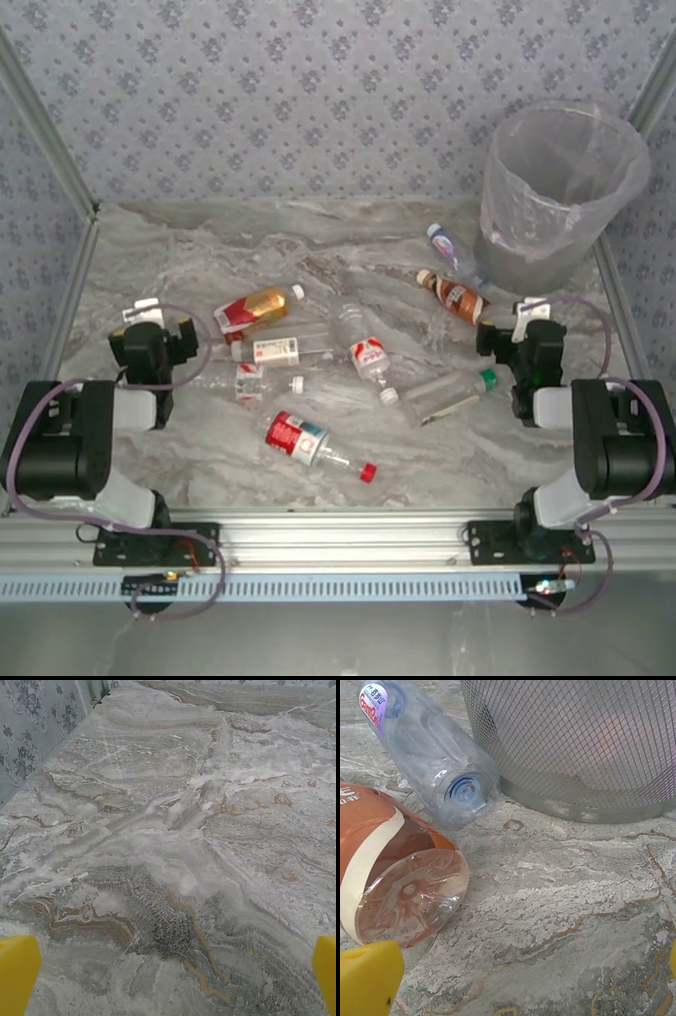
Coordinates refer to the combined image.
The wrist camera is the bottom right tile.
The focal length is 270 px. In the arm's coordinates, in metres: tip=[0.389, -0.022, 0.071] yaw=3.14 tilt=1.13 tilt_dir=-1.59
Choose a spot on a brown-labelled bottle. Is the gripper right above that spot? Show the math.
Brown-labelled bottle: at (372, 869)
Going straight down, the gripper lands at: (534, 989)
Offset right in the image: about -0.062 m
Offset up in the image: about 0.028 m
Image right, in the arm's axes = (cos(yaw), sin(yaw)) = (cos(3.14), sin(3.14)) = (-1.000, 0.002)
Image up, in the arm's axes = (-sin(yaw), cos(yaw)) = (-0.002, -1.000)
Move = offset right * image right + offset up * image up = -0.062 * (-1.000, 0.002) + 0.028 * (-0.002, -1.000) = (0.062, -0.028) m
Goal = tip + move = (0.389, -0.022) + (0.062, -0.028) = (0.451, -0.050) m
Distance to move = sqrt(0.062^2 + (-0.028)^2) = 0.068 m
Lined up (within 0.02 m)? 0.068 >= 0.02, so no
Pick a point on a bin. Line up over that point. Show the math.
Bin: at (603, 743)
Going straight down, the gripper lands at: (534, 989)
Offset right in the image: about 0.038 m
Offset up in the image: about 0.106 m
Image right, in the arm's axes = (cos(yaw), sin(yaw)) = (cos(3.14), sin(3.14)) = (-1.000, 0.002)
Image up, in the arm's axes = (-sin(yaw), cos(yaw)) = (-0.002, -1.000)
Move = offset right * image right + offset up * image up = 0.038 * (-1.000, 0.002) + 0.106 * (-0.002, -1.000) = (-0.038, -0.106) m
Goal = tip + move = (0.389, -0.022) + (-0.038, -0.106) = (0.351, -0.128) m
Distance to move = sqrt((-0.038)^2 + (-0.106)^2) = 0.113 m
Lined up to begin with (within 0.02 m)? 0.113 >= 0.02, so no
